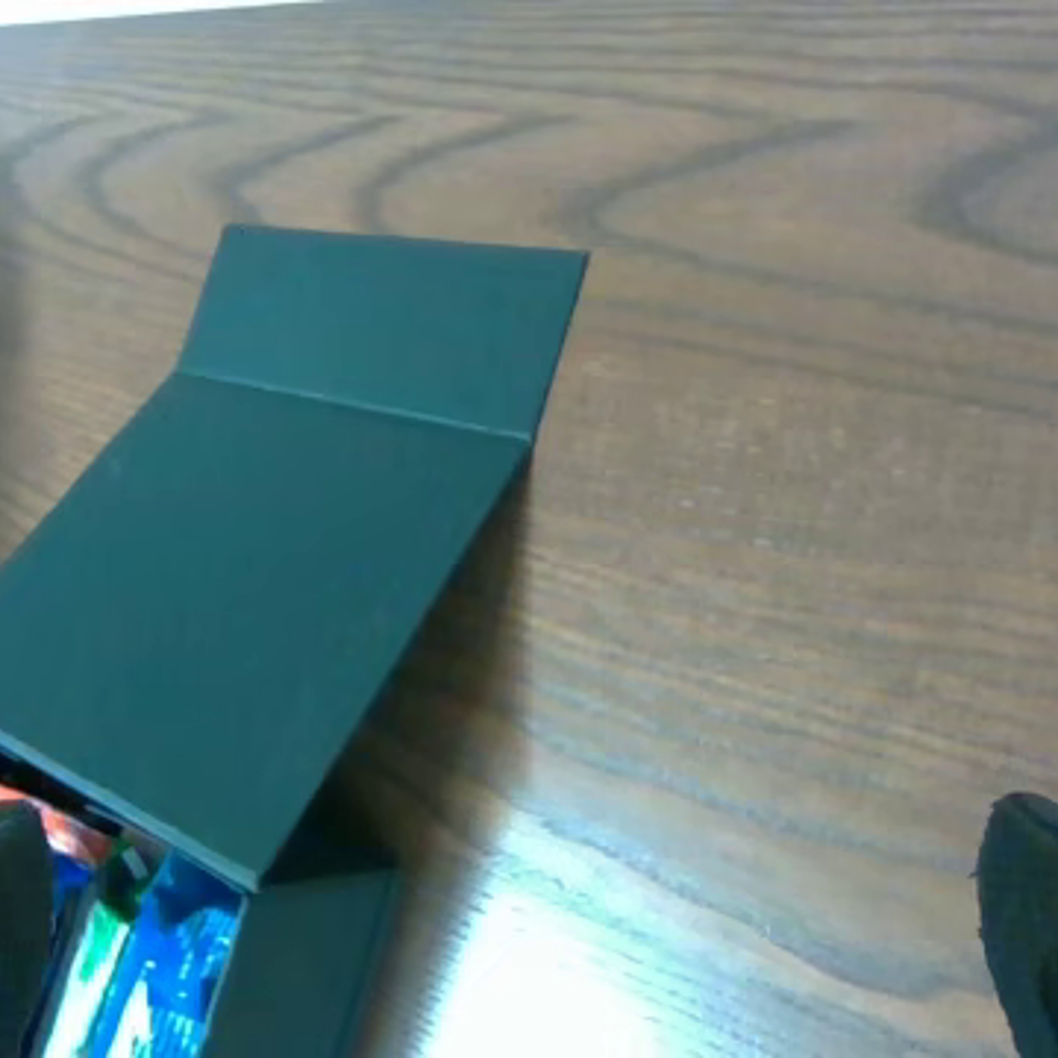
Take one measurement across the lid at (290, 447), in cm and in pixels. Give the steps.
Actual size ≈ 25.4 cm
Opposite edges: (80, 786), (419, 242)
Apparent size = √((419 - 80)² + (786 - 242)²) = 641 px
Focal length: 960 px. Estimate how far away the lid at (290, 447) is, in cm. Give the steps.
Depth = focal length × actual size / apparent size = 960 × 25.4 / 641 = 38.0 cm
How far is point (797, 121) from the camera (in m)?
0.34
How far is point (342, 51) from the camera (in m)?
0.46
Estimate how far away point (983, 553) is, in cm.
28.6
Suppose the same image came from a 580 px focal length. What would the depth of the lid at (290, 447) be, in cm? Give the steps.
Depth = focal length × actual size / apparent size = 580 × 25.4 / 641 = 23.0 cm
